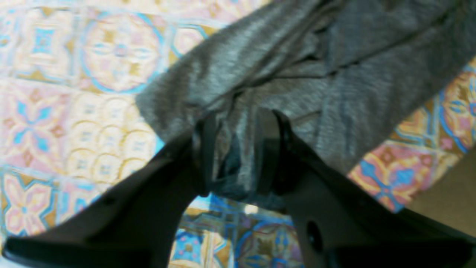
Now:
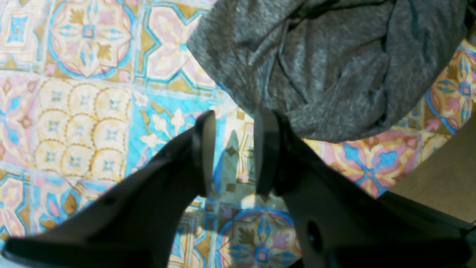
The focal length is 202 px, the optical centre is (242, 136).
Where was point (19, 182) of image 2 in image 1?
[47, 188]
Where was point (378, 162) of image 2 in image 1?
[394, 179]
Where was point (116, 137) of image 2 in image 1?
[143, 148]
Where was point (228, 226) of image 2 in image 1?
[246, 236]
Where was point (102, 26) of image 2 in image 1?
[133, 46]
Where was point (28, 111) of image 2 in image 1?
[60, 122]
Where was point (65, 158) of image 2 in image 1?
[96, 166]
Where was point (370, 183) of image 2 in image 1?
[386, 199]
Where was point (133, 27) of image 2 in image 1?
[160, 47]
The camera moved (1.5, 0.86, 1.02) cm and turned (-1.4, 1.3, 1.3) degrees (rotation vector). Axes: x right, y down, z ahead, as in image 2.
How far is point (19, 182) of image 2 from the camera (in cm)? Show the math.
Match in image 1: (47, 188)
Lens distortion: too large to triangulate
Depth by eye ≈ 19.0 cm
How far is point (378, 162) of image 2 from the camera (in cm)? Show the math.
Match in image 1: (394, 179)
Lens distortion: small
Without the rotation = (394, 179) rotated by (1.4, -1.3, -1.3) degrees = (387, 170)
Parallax in x = 387 - 378 = 9 px, too small to triangulate
Depth by eye ≈ 18.3 cm
